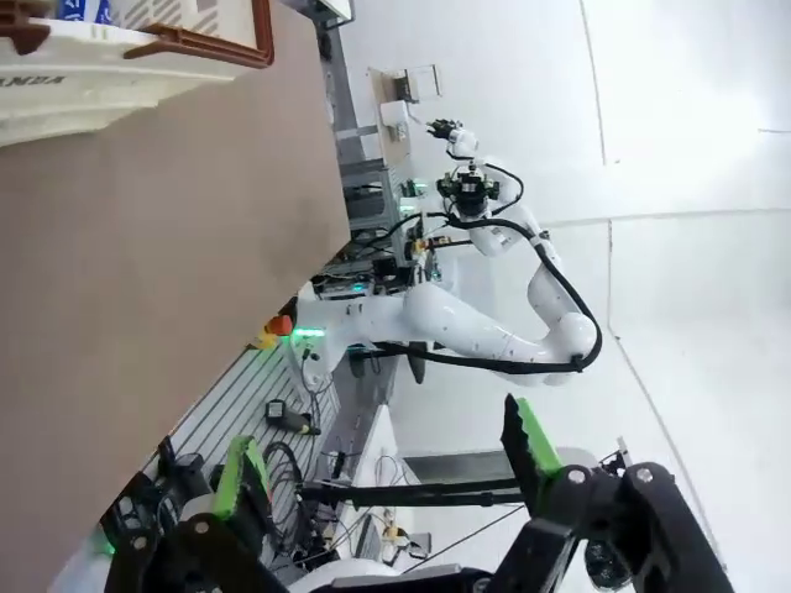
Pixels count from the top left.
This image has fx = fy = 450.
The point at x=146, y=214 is 0.0 cm above the work surface.
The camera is 34.7 cm above the work surface.
